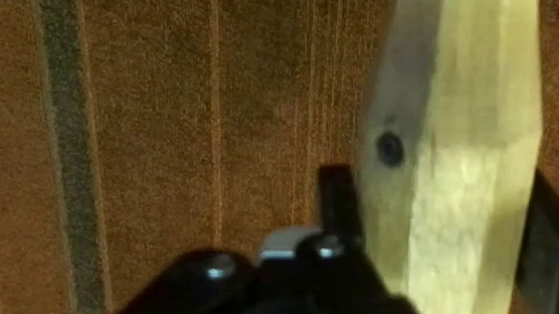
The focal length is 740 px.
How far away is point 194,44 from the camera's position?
1009 mm

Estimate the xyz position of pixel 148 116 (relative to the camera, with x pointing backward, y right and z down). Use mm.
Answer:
(-1056, -187, -59)

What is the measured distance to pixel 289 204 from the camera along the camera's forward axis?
114.2cm

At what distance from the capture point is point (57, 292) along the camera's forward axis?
119.3cm

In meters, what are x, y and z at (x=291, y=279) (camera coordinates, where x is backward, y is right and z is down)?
(-0.125, 0.002, 0.021)

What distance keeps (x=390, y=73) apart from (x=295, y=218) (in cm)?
102.3

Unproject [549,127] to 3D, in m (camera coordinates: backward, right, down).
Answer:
(-1.103, 0.407, -0.045)

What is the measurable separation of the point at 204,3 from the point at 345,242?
0.888 meters

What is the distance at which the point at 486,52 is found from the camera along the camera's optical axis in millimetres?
125

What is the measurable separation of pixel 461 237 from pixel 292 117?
934 mm

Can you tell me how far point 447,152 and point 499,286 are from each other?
3.5 centimetres

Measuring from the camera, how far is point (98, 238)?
114.9 centimetres

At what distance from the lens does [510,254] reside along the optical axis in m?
0.148

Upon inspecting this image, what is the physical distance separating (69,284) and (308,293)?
113.6 cm

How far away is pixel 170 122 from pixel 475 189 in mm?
949

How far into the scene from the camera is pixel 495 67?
0.127 m

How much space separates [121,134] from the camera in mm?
1067

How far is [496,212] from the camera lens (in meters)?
0.140
